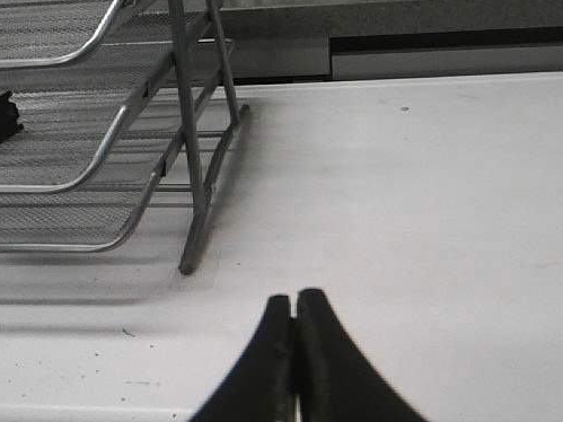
Question: Camera distance of the surface at column 542, row 323?
Answer: 333 mm.

Question: If you stretched a string from the rack seen at column 103, row 150 straight to the surface at column 452, row 25, how long would it be?
Answer: 460 mm.

Question: How far away does the surface at column 6, row 220 sit from the point where this was shot?
Answer: 455 mm.

